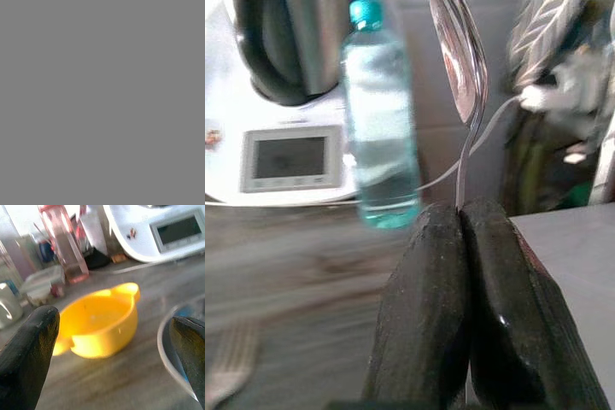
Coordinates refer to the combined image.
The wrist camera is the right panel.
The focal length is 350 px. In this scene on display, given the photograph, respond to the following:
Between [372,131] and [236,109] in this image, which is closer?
[372,131]

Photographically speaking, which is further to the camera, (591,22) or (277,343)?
(591,22)

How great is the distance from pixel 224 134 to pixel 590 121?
19.29 inches

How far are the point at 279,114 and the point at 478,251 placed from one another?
454mm

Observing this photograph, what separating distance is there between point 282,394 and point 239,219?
0.917 ft

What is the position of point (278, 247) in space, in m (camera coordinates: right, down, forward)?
(-0.142, 0.045, 0.382)

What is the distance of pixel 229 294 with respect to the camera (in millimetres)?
316

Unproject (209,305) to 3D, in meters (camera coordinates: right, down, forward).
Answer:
(-0.172, 0.086, 0.305)

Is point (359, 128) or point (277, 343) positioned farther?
point (359, 128)

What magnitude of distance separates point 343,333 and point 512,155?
1.743 feet

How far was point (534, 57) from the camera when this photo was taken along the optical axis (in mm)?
515

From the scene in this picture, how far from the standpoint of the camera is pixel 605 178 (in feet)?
1.347

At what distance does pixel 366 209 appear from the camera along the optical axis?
0.404 meters

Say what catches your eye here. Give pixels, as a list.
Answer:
- spoon (460, 76)

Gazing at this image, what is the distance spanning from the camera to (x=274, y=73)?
41.3cm

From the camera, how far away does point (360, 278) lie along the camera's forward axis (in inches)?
12.74

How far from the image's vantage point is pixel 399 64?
1.075 feet

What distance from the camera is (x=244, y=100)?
1.555 feet
